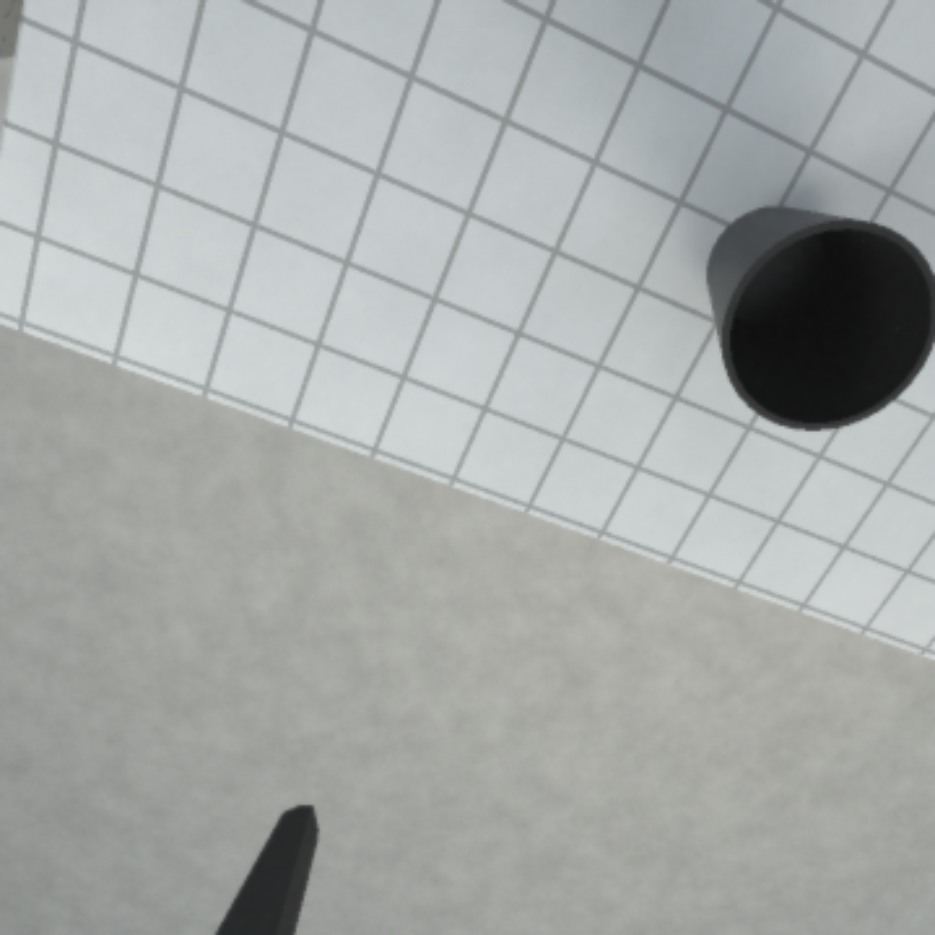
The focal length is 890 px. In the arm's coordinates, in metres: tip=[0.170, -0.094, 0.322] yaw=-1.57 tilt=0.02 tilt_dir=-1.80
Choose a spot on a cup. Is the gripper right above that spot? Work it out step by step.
Cup: at (819, 315)
Going straight down, the gripper lands at: (544, 248)
Error right in the picture ≈ 0.115 m
Error up in the picture ≈ -0.031 m
Picture right, in the arm's axes = (cos(yaw), sin(yaw)) = (cos(-1.57), sin(-1.57)) = (0.001, -1.000)
Picture up, in the arm's axes = (-sin(yaw), cos(yaw)) = (1.000, 0.001)
Move = error right × picture right + error up × picture up = 0.115 × (0.001, -1.000) + (-0.031) × (1.000, 0.001) = (-0.031, -0.115) m
Goal = tip + move = (0.170, -0.094) + (-0.031, -0.115) = (0.139, -0.209) m
Length of the move = √((-0.031)² + (-0.115)²) = 0.119 m
Lined up (within 0.02 m)? 0.119 ≥ 0.02, so no
